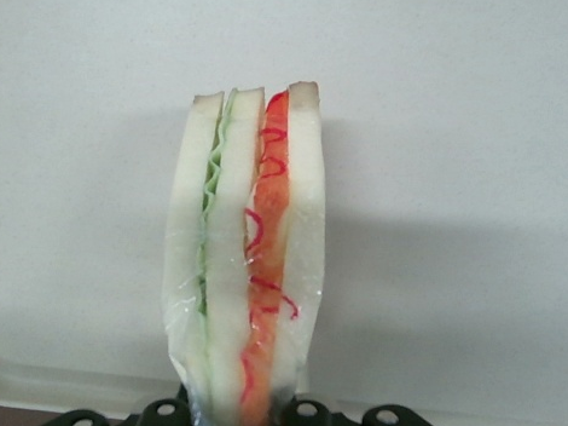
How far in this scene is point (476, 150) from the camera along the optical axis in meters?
0.226

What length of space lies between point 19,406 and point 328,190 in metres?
0.196

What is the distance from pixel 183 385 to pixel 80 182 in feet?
0.445

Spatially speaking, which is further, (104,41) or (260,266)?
(104,41)

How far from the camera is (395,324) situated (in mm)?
241

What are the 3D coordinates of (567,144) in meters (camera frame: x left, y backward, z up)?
(-0.136, -0.227, 0.033)

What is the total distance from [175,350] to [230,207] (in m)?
0.043

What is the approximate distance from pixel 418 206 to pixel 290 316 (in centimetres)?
12.5

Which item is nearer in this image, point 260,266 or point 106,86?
point 260,266

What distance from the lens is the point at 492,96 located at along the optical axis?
0.222 m

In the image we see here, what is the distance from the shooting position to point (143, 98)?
220 mm

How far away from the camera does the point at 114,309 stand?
237 mm

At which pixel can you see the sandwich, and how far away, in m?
(245, 278), 0.130 m

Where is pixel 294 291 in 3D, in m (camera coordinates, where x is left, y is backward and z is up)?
(-0.003, -0.130, -0.022)

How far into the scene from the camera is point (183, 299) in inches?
5.08

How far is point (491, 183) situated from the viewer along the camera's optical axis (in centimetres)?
22.9

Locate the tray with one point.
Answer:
[490, 108]

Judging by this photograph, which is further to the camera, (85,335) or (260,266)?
(85,335)

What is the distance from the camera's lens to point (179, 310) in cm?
12.8
